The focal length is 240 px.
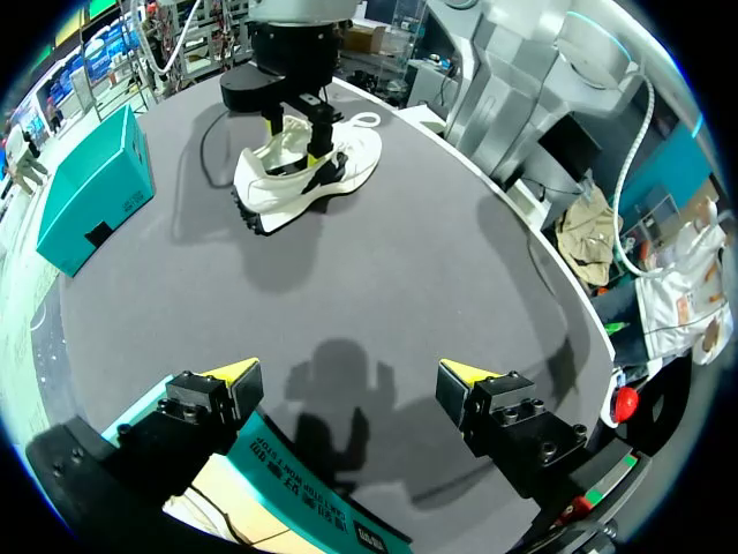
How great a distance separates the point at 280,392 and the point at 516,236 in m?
0.52

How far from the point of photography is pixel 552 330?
36.5cm

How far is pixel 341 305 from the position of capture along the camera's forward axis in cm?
32.7

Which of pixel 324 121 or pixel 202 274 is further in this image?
pixel 202 274

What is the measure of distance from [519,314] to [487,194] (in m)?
0.27

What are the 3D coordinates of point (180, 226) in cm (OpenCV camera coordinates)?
(-31.3, -8.6, 33.1)

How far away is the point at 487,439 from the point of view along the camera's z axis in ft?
0.20

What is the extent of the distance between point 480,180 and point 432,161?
0.12 metres

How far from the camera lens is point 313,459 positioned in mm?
239

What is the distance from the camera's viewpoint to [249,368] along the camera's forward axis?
0.310 ft

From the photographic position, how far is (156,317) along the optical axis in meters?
0.27

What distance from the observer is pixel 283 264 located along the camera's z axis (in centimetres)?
33.6

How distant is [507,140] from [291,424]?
0.94 meters

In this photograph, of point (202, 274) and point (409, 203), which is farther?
point (409, 203)

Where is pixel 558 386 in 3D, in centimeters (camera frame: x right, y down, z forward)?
(38.0, 21.1, 32.0)

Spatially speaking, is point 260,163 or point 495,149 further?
point 495,149

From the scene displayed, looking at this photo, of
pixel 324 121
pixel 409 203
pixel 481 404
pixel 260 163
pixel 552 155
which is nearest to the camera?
pixel 481 404

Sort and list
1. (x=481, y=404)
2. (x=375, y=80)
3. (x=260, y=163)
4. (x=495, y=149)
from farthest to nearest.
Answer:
(x=375, y=80), (x=495, y=149), (x=260, y=163), (x=481, y=404)

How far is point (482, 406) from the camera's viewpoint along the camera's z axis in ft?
0.22

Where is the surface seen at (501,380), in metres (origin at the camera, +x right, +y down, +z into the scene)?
(0.052, 0.038, 0.074)

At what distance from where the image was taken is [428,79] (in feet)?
3.13

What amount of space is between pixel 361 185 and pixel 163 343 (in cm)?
41.9

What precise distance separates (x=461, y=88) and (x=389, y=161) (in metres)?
0.55
